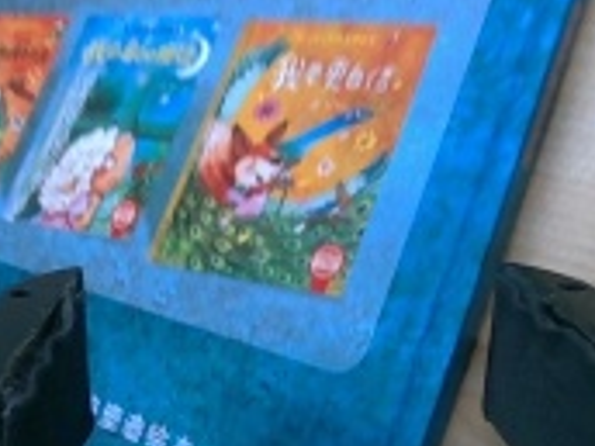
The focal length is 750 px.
Input: What's the camera's distance to the point at (593, 91)?
Output: That's 143mm.
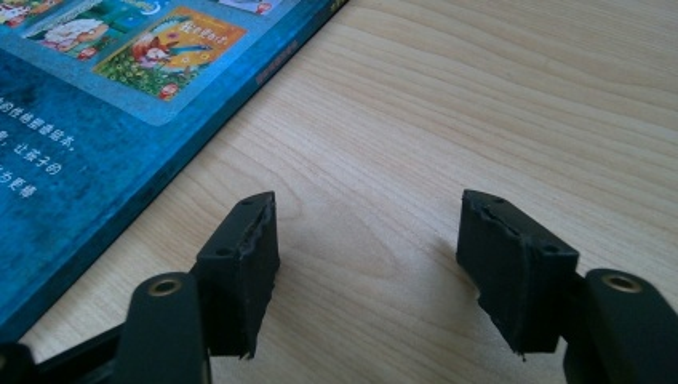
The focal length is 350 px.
Input: What's the camera's distance to the point at (542, 132)?
Output: That's 151mm.
